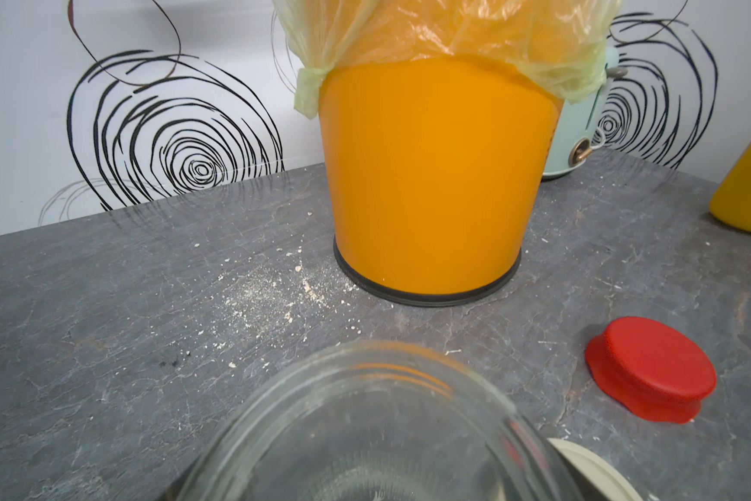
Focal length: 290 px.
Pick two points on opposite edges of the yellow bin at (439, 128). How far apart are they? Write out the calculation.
Physical size ≈ 19.8 cm
Edges: (435, 58), (458, 304)
Apparent size = sqrt((458 - 435)^2 + (304 - 58)^2) = 247 px
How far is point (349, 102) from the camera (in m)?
0.208
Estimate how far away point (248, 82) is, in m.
0.506
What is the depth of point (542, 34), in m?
0.162
